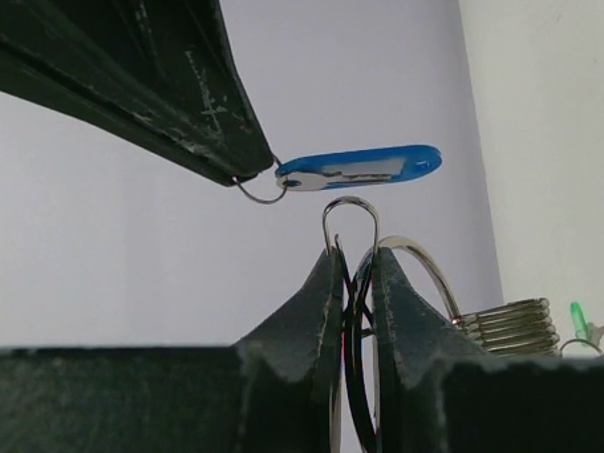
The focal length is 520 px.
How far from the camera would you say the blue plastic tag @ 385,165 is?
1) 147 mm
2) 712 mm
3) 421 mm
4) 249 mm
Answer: 1
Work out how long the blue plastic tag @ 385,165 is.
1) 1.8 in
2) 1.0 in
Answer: 1
